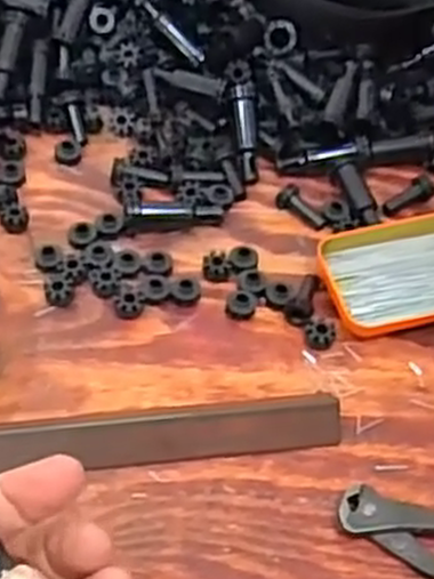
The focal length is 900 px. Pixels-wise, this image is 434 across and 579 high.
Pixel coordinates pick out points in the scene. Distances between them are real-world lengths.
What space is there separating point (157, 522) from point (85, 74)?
0.354 metres

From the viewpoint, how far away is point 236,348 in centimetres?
55.6

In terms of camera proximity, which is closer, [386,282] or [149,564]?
[149,564]

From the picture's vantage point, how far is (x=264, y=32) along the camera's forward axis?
0.700m

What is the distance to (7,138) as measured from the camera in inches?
25.32

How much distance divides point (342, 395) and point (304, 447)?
0.150ft

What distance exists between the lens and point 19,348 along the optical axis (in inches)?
21.56

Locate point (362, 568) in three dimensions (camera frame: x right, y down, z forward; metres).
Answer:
(0.077, 0.148, 0.470)

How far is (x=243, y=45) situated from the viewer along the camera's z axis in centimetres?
69.8

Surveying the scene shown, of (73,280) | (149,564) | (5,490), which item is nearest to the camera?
(5,490)

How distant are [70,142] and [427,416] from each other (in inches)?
12.43

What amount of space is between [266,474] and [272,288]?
127mm

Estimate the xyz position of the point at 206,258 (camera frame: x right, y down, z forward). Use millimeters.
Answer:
(-7, -20, 591)

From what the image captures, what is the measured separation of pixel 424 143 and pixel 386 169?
3.3 centimetres

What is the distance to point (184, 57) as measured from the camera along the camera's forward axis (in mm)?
699

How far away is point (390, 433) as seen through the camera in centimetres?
52.9

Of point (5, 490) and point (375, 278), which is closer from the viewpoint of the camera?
point (5, 490)

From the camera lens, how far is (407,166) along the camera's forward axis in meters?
0.656

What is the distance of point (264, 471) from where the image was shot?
50.4 centimetres

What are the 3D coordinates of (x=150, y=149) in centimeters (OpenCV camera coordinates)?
(-4.8, -10.0, 65.3)

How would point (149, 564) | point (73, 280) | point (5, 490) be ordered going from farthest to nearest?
point (73, 280) → point (149, 564) → point (5, 490)

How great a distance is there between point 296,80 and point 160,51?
106 millimetres
